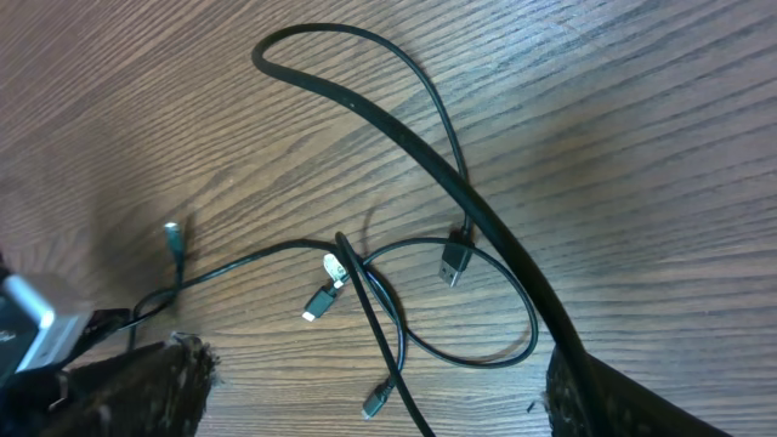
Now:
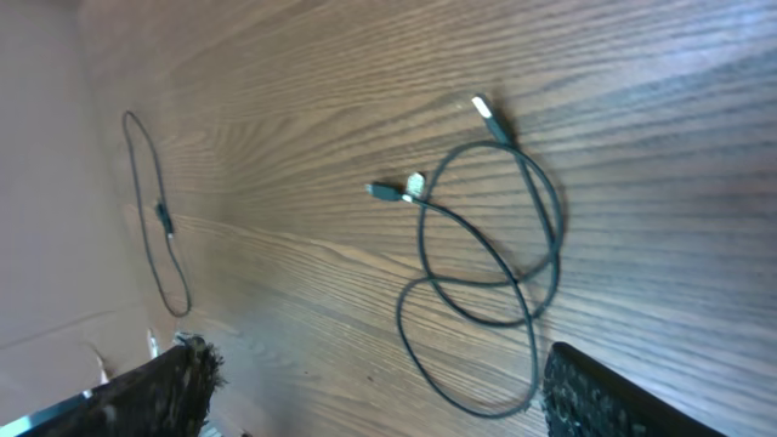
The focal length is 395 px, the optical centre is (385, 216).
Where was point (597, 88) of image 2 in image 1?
[323, 143]
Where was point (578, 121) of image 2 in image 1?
[320, 172]
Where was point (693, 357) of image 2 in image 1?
[462, 328]
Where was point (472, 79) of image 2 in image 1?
[233, 156]
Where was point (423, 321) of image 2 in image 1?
[272, 382]
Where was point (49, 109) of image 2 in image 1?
out of view
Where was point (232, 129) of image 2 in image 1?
[24, 255]
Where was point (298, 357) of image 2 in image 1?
out of view
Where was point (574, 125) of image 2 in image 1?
[319, 175]
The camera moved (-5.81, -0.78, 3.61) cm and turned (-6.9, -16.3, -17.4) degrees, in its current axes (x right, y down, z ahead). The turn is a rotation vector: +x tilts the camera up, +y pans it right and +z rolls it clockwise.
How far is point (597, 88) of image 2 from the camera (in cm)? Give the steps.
In image 1: (323, 143)
Lens distortion: small
With the camera's turn undone = (323, 143) rotated by (6.9, 16.3, 17.4) degrees = (468, 94)
Parallax in x = 468 − 597 = -129 px
Pixels from centre = 468 − 385 = 83 px
Depth = (focal length × move right − pixels from centre × move ahead) / parallax = (395 × (-5.81) − 83 × 3.61) / (-129) = (-2294.95 − 299.63) / (-129) = -2594.58 / (-129) = 20.1 cm
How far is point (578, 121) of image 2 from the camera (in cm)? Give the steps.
In image 1: (320, 172)
Lens distortion: small
With the camera's turn undone = (320, 172) rotated by (6.9, 16.3, 17.4) degrees = (455, 123)
Parallax in x = 455 − 578 = -123 px
Pixels from centre = 455 − 385 = 70 px
Depth = (focal length × move right − pixels from centre × move ahead) / parallax = (395 × (-5.81) − 70 × 3.61) / (-123) = (-2294.95 − 252.7) / (-123) = -2547.65 / (-123) = 20.7 cm
